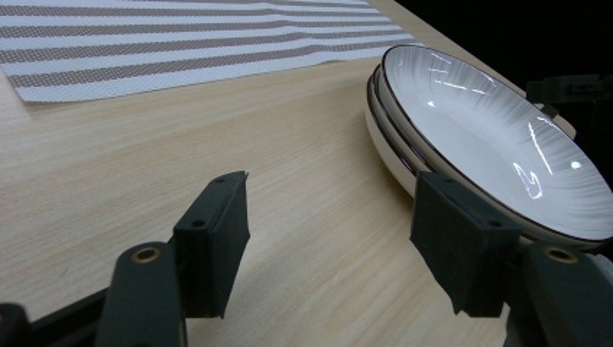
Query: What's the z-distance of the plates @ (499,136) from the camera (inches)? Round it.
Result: 10
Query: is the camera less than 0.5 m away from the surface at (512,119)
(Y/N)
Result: Y
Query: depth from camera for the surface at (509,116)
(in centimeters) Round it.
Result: 26
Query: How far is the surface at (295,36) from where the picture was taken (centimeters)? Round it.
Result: 30
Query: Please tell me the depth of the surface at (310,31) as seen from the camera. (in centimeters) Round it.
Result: 32
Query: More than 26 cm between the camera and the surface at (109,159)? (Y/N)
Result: N
